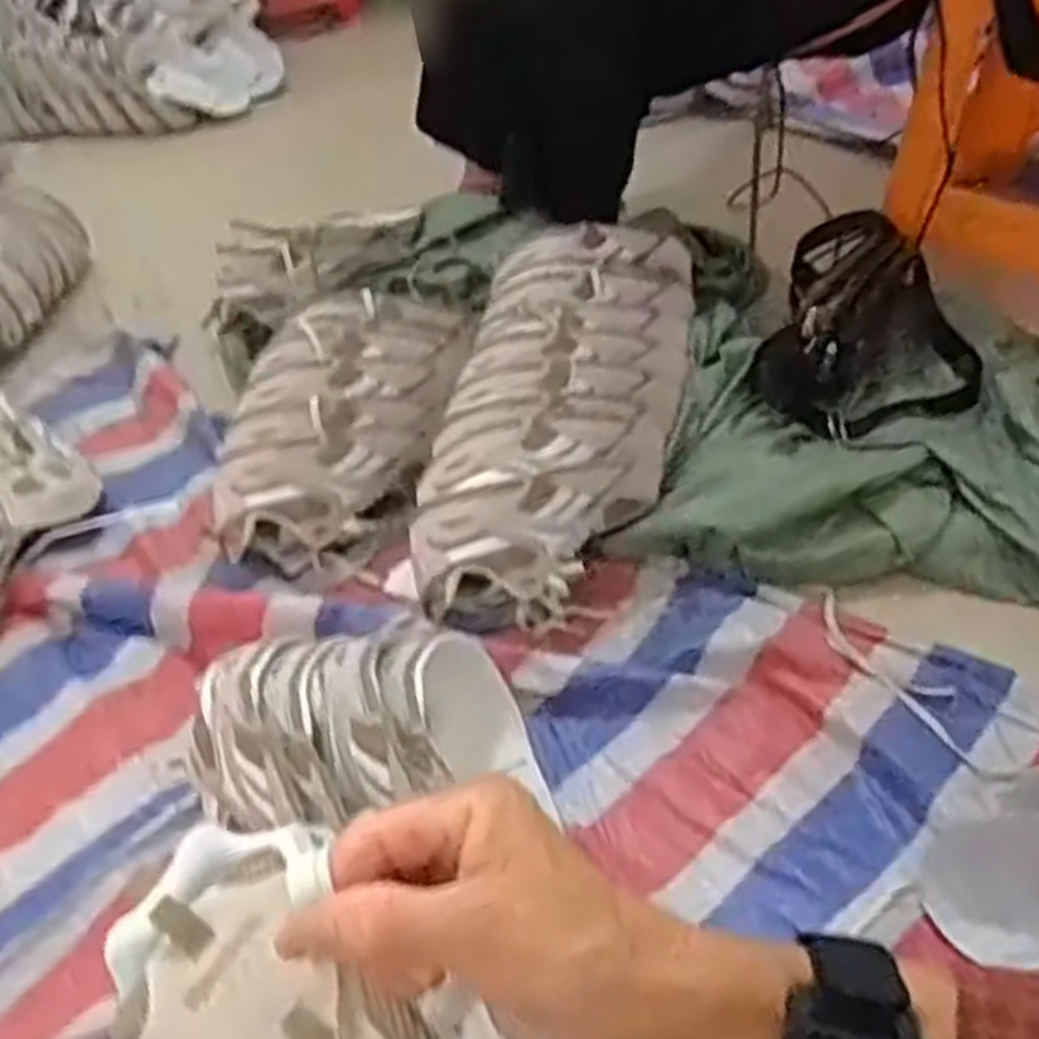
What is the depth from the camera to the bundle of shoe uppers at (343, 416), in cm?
117.0
